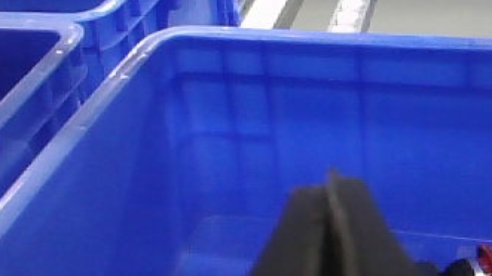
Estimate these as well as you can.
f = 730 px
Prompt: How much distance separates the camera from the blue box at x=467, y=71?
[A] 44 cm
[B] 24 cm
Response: A

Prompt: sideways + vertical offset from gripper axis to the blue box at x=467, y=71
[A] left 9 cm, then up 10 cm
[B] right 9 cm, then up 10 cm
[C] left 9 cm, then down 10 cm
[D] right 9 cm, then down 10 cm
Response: D

